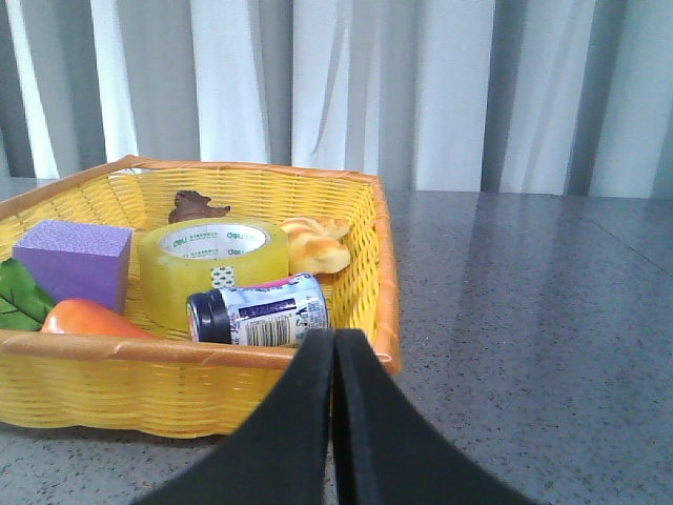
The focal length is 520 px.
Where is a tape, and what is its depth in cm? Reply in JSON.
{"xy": [176, 267], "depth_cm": 34.7}
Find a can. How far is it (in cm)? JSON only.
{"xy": [269, 315], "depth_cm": 30.8}
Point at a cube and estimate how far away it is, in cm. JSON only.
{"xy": [76, 260], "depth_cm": 32.6}
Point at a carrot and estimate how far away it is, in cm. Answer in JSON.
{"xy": [80, 316], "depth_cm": 29.1}
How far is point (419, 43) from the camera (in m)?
0.71
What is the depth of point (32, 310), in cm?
30.7
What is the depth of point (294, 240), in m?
0.43
